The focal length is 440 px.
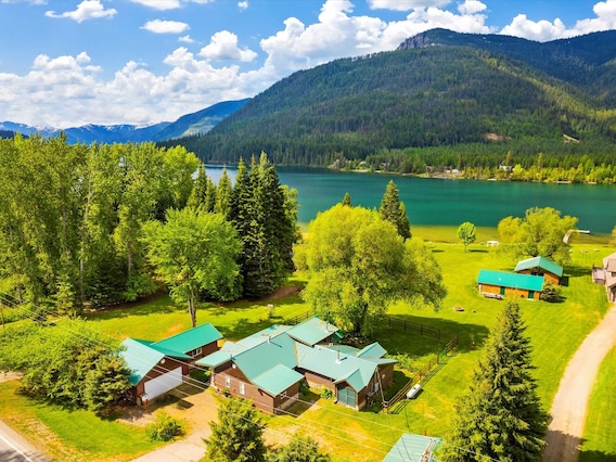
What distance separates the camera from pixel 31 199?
39.1 meters

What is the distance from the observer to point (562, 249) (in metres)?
53.4

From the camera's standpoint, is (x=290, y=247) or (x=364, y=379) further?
(x=290, y=247)

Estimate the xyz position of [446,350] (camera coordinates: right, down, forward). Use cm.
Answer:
(1066, 923, 3346)

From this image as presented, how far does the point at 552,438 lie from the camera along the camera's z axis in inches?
885

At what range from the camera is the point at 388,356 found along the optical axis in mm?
33010

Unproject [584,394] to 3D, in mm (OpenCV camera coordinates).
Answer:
(17299, 10232, 27008)

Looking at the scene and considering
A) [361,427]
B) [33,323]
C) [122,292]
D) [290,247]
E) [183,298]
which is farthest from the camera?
[290,247]

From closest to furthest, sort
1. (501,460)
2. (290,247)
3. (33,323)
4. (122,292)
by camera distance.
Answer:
(501,460), (33,323), (122,292), (290,247)

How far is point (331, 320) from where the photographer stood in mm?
35118

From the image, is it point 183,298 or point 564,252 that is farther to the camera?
point 564,252

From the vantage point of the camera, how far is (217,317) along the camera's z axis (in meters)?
41.2

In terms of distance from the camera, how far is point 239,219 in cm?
4538

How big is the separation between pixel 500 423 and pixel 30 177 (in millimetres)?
40678

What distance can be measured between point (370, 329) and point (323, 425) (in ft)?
37.5

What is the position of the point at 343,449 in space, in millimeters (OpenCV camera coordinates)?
(1778, 10975, 21944)

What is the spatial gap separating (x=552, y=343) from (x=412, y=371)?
1317 cm

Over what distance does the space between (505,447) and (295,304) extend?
95.3 ft

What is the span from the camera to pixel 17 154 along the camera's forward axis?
39.3 meters

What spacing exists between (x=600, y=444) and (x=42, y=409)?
3037cm

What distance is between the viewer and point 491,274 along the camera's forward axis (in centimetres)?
4853

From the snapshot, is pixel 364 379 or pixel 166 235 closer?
pixel 364 379

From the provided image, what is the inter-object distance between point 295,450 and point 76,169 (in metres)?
35.8
